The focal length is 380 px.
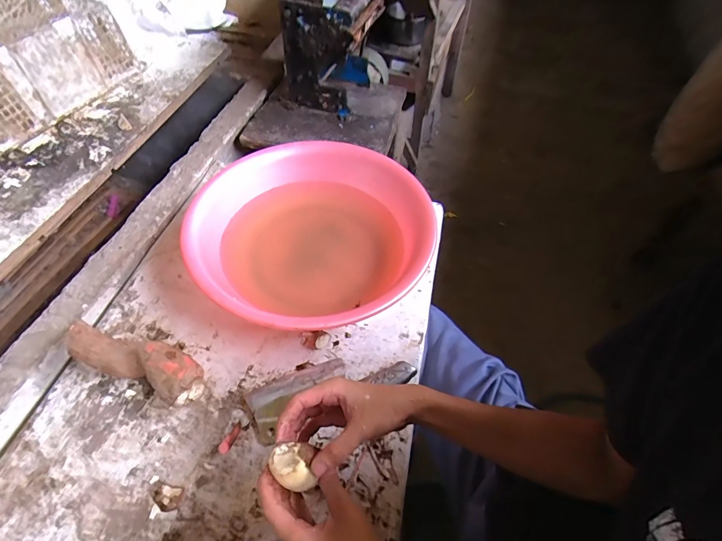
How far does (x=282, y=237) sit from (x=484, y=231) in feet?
3.710

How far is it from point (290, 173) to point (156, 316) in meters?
0.366

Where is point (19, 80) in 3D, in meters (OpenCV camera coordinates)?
(-0.742, -0.412, 0.819)

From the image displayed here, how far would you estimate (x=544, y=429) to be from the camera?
1.311ft

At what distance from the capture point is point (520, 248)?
1562 millimetres

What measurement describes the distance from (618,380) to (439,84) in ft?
5.764

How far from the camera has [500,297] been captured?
4.815 feet

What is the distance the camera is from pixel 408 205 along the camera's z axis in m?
0.702

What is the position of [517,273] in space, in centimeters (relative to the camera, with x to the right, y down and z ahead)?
(63.3, 1.2, 152.0)

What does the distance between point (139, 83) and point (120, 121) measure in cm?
18.9

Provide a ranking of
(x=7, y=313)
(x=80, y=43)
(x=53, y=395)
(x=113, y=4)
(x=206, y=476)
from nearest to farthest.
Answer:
(x=206, y=476), (x=53, y=395), (x=80, y=43), (x=7, y=313), (x=113, y=4)

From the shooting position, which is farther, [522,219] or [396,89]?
[522,219]

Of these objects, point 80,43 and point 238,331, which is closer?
point 238,331

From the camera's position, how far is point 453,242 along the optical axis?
1591mm

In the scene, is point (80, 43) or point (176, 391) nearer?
point (176, 391)

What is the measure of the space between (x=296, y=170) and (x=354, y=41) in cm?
30.6

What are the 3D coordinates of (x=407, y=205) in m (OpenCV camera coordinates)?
(0.087, -0.122, 0.704)

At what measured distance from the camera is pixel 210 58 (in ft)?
3.646

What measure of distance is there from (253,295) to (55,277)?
1.169 meters

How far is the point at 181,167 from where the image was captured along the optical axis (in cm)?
86.1

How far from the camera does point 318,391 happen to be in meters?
0.401

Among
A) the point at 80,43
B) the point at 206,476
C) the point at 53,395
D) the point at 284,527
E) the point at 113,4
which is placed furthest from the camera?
the point at 113,4

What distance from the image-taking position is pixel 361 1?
2.766 ft
